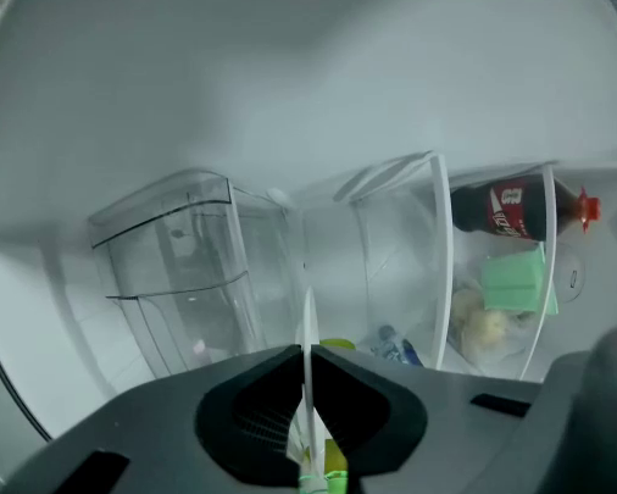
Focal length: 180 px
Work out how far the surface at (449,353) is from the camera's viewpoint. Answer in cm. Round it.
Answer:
Around 34 cm.
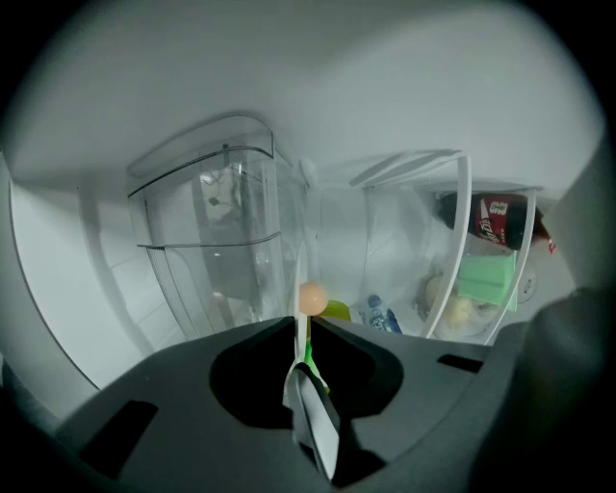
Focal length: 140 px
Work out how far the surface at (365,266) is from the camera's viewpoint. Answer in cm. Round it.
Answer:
Around 41 cm.
